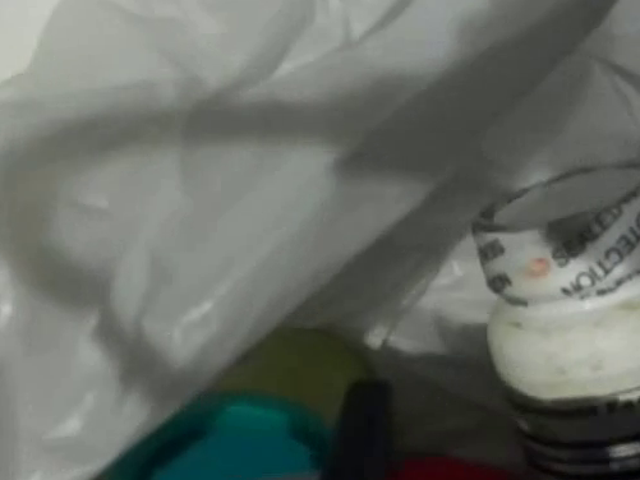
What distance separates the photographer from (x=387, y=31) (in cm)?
14.2

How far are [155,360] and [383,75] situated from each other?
5.3 cm

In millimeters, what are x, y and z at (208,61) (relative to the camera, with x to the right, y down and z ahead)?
(-17, -28, 154)

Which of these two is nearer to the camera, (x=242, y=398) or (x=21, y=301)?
(x=21, y=301)

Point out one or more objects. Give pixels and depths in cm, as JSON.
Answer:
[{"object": "teal lid", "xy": [222, 461], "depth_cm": 17.0}, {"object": "small white bottle", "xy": [626, 461], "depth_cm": 15.9}]

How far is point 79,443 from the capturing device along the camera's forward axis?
136mm

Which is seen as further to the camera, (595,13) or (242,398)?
(242,398)

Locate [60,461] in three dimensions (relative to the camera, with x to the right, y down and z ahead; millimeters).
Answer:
(-35, 31, 136)

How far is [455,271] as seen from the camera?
0.199 meters

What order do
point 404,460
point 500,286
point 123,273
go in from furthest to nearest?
1. point 404,460
2. point 500,286
3. point 123,273

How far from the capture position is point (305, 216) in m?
0.135

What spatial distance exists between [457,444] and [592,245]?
72 millimetres

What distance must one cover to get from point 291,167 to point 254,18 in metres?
0.031

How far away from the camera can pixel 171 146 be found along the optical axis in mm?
143

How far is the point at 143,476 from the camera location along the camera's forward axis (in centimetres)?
17.3

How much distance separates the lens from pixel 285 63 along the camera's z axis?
145mm

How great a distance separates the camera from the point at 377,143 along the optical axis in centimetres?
13.8

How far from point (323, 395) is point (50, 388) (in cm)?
5.6
